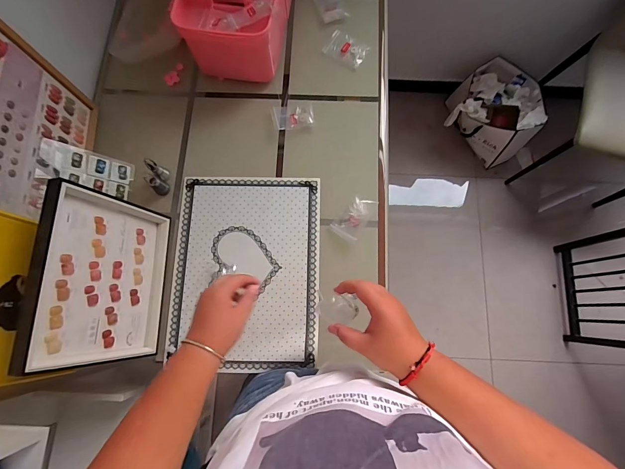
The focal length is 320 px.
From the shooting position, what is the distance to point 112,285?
560mm

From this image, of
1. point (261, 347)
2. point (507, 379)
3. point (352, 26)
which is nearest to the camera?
point (261, 347)

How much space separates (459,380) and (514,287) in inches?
46.58

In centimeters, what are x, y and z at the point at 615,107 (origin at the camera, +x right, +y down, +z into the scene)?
(103.8, -43.3, 110.8)

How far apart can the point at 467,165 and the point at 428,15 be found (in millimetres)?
628

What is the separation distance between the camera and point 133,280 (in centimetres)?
60.1

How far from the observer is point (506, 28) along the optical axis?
126.3 centimetres

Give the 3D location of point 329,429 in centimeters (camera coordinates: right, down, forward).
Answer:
(1.4, 16.9, 28.0)

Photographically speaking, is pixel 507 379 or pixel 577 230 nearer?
pixel 507 379

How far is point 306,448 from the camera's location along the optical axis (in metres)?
0.255

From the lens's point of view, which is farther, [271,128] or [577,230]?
[577,230]

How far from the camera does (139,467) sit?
1.080 ft

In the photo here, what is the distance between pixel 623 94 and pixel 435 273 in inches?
34.82

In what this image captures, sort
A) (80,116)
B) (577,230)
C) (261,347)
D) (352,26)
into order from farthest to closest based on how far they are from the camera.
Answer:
1. (577,230)
2. (352,26)
3. (80,116)
4. (261,347)

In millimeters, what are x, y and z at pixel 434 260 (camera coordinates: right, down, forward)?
(526, 110, 1394)

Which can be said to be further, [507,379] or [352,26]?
[507,379]

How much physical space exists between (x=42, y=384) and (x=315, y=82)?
0.859 metres

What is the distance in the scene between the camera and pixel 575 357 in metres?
1.414

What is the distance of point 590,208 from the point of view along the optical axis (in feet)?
4.758

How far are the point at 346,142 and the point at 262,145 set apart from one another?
0.617 ft

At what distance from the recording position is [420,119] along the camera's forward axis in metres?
1.499

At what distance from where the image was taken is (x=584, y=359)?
1397 millimetres

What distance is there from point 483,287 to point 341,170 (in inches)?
39.05
